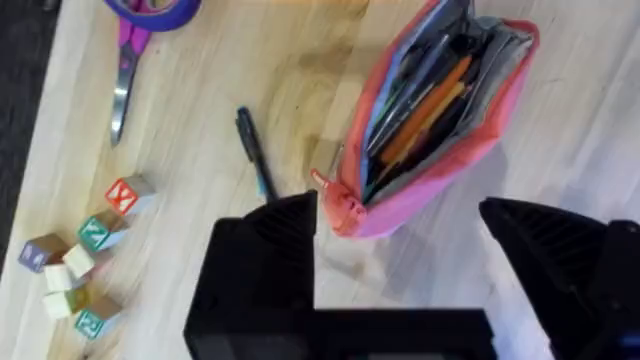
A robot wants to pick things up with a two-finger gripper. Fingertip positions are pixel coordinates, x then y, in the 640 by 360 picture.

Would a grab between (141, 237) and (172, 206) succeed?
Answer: No

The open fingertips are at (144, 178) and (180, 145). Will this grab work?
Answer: No

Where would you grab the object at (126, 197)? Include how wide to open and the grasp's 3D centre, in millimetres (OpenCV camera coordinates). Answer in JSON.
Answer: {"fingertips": [[113, 168], [160, 219]], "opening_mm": 76, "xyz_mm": [-198, 11, 399]}

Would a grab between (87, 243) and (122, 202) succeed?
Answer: No

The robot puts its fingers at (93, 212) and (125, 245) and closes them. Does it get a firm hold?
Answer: Yes

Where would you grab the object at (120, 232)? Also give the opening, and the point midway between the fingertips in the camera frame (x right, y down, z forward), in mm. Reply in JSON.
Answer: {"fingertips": [[88, 207], [129, 251]], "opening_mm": 68, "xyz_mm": [-234, 51, 410]}

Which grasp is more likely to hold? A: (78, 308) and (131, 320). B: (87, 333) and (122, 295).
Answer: B

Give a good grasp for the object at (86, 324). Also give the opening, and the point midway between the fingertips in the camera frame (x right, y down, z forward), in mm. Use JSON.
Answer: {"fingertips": [[102, 289], [111, 336]], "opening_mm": 57, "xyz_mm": [-243, 150, 422]}

